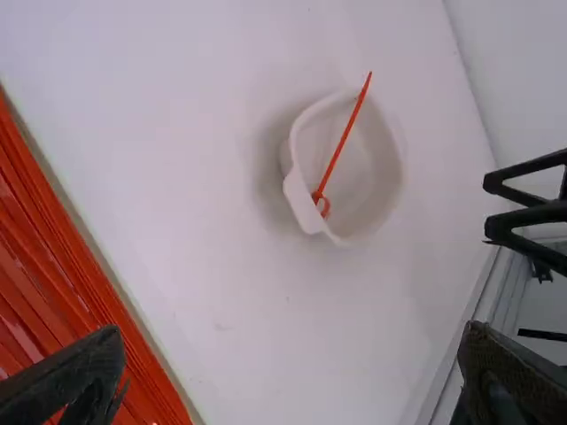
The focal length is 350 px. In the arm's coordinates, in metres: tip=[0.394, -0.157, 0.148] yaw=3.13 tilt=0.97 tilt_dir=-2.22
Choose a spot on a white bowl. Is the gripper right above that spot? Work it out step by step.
White bowl: at (365, 183)
Spot straight below the gripper: (116, 323)
Offset right in the image ≈ 0.275 m
Offset up in the image ≈ 0.162 m
Image right, in the arm's axes = (cos(yaw), sin(yaw)) = (cos(3.13), sin(3.13)) = (-1.000, 0.012)
Image up, in the arm's axes = (-sin(yaw), cos(yaw)) = (-0.012, -1.000)
Move = offset right × image right + offset up × image up = 0.275 × (-1.000, 0.012) + 0.162 × (-0.012, -1.000) = (-0.277, -0.159) m
Goal = tip + move = (0.394, -0.157) + (-0.277, -0.159) = (0.117, -0.316) m
Length of the move = √((-0.277)² + (-0.159)²) = 0.319 m
Lined up (within 0.02 m)? 0.319 ≥ 0.02, so no
